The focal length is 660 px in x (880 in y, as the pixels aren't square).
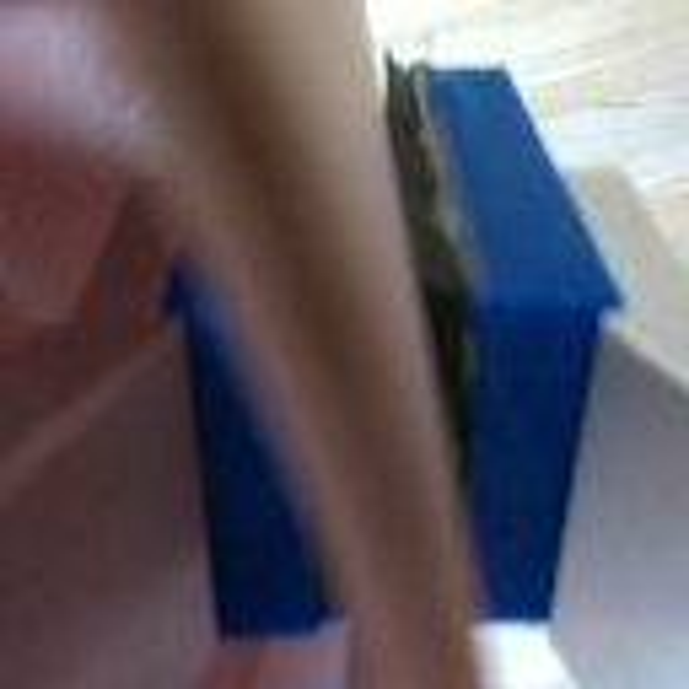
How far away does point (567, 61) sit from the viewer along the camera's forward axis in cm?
26.7

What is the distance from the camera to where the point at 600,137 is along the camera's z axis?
279 mm

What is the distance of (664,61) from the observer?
27.5cm

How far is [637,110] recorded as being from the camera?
10.97 inches

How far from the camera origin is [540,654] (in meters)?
0.354

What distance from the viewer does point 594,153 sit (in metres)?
0.281

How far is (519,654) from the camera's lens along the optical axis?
1.153 feet

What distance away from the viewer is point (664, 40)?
0.893 ft

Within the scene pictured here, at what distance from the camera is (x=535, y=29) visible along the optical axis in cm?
26.2
